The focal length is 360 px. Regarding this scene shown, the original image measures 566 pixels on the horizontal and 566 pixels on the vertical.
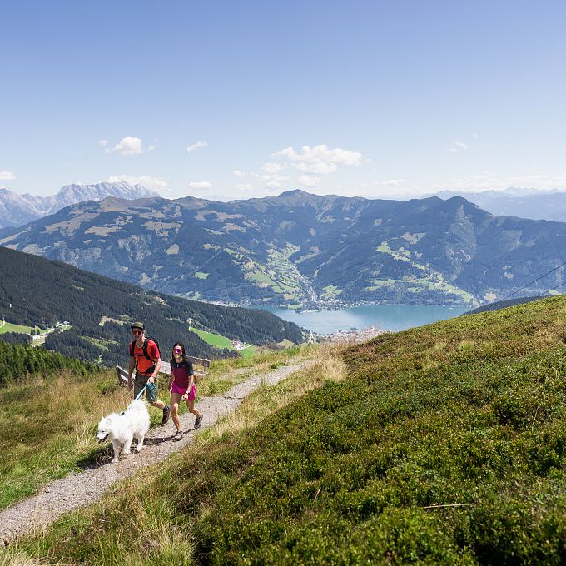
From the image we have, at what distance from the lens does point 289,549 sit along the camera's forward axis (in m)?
4.88

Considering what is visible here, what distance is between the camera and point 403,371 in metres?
13.0

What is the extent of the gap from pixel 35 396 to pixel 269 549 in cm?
1972

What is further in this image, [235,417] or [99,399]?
[99,399]

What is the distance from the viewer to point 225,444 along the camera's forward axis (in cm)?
978

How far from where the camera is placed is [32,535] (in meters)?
6.98

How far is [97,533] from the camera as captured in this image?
6.51 metres

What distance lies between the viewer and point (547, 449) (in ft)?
18.6

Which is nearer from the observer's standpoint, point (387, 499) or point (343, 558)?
point (343, 558)

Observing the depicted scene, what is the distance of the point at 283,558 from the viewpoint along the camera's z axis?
15.2ft

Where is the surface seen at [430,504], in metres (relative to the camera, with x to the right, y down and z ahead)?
(2.14, 3.21, 5.20)

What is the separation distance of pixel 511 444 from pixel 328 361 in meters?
13.2

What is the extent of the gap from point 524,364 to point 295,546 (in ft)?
26.2

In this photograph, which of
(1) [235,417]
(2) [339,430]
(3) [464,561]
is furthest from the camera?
(1) [235,417]

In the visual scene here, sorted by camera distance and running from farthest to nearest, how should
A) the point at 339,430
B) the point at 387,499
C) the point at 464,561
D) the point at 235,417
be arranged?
the point at 235,417 → the point at 339,430 → the point at 387,499 → the point at 464,561

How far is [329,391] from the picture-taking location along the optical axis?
12.2m

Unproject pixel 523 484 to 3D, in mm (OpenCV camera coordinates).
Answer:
(3360, 2803, 5020)

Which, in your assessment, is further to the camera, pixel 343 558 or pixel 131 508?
pixel 131 508

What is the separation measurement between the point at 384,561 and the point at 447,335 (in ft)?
51.9

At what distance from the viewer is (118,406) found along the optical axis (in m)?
15.0

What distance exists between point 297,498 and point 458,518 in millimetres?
2681

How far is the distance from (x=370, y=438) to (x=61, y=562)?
19.6 feet

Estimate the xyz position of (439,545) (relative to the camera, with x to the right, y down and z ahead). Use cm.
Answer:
(186, 312, 428)
